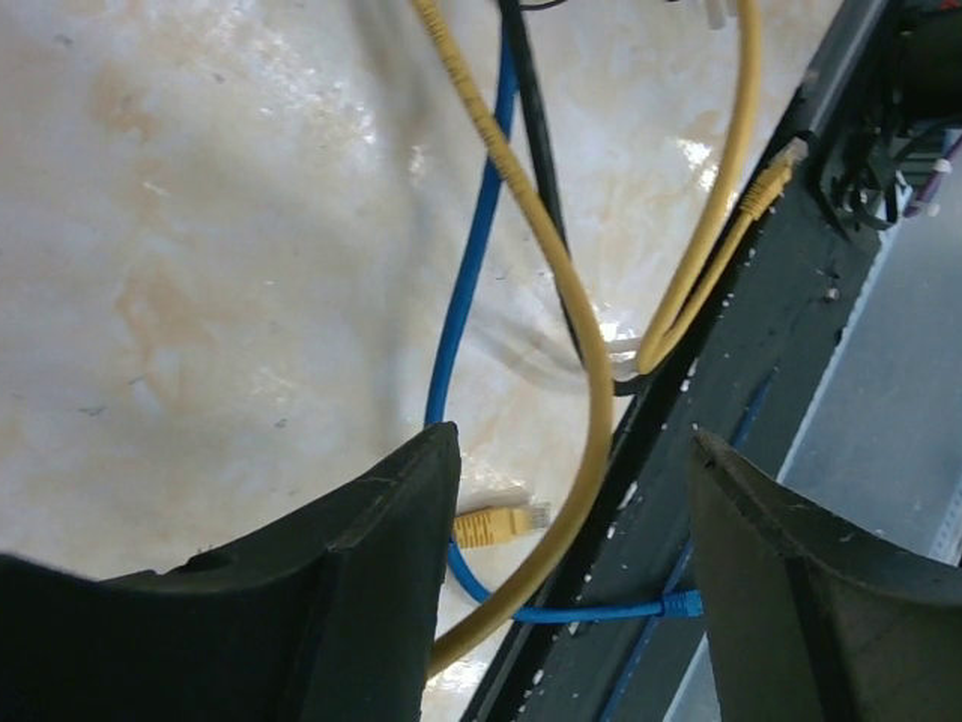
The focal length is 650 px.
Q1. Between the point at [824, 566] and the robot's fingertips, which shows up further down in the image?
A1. the point at [824, 566]

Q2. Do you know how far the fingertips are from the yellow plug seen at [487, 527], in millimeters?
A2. ~115 mm

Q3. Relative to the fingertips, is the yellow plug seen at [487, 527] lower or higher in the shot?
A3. lower

